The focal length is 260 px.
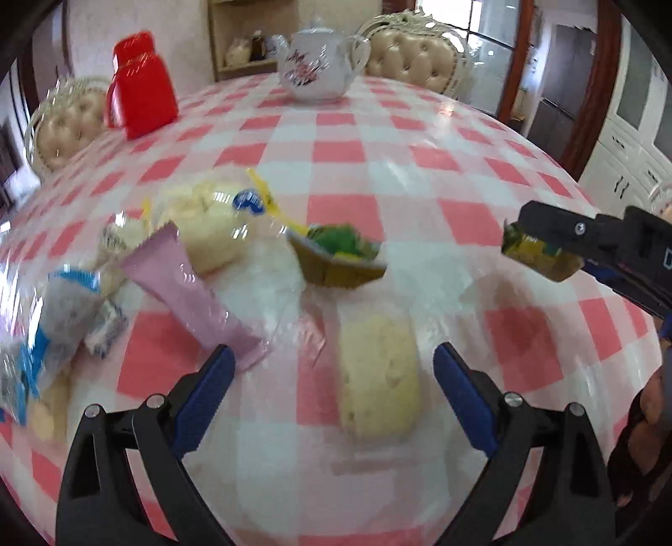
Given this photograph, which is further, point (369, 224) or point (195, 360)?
point (369, 224)

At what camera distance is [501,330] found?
133 millimetres

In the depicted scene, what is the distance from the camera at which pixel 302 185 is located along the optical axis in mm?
216

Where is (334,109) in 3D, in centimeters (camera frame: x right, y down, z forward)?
(0.0, -27.3, 35.9)

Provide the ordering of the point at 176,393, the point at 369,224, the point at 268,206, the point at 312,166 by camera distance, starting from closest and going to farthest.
the point at 176,393
the point at 268,206
the point at 369,224
the point at 312,166

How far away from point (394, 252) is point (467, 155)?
0.729 ft

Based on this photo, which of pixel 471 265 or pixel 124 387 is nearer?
pixel 124 387

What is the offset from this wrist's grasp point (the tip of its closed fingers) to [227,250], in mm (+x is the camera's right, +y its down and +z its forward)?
(-64, -50, 16)

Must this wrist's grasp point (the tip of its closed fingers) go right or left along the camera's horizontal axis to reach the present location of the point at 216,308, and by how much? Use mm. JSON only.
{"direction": "left", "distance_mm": 55}

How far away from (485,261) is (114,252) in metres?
0.265

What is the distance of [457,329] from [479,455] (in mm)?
73

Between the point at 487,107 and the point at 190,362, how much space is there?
6.185ft

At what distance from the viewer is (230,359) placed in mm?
103

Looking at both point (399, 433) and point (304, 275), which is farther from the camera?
point (304, 275)

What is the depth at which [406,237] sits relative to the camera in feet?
0.584

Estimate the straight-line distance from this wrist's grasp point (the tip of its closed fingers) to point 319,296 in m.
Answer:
0.030

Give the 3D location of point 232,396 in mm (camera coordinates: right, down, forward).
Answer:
(-50, 59, 110)

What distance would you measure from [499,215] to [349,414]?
214mm

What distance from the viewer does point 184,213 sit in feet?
0.420

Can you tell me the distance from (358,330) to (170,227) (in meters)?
0.112

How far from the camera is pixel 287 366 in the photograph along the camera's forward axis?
0.400ft

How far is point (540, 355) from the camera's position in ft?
0.395

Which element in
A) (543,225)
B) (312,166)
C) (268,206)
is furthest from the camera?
(312,166)

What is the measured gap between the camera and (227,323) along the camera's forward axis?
0.113 metres

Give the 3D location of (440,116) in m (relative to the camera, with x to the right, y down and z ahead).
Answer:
(0.192, -0.292, 0.377)

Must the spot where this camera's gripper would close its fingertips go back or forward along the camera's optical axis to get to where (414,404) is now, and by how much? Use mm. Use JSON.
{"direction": "back", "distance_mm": 21}

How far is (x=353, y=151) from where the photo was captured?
26.0 centimetres
